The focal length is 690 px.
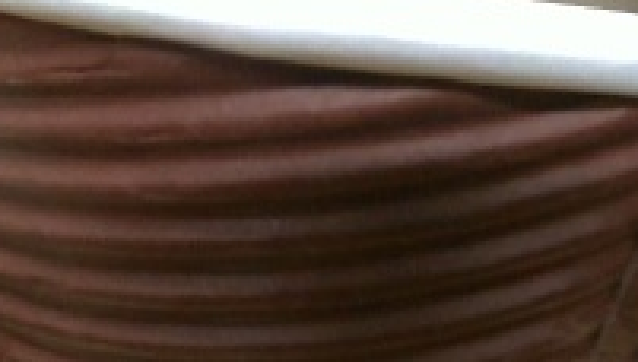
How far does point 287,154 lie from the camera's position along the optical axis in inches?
1.98

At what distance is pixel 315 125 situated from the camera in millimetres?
50

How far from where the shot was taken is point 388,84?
5.0 centimetres

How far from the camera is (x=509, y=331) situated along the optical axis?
63 mm

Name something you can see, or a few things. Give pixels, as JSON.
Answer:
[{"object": "cup", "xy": [328, 274]}]
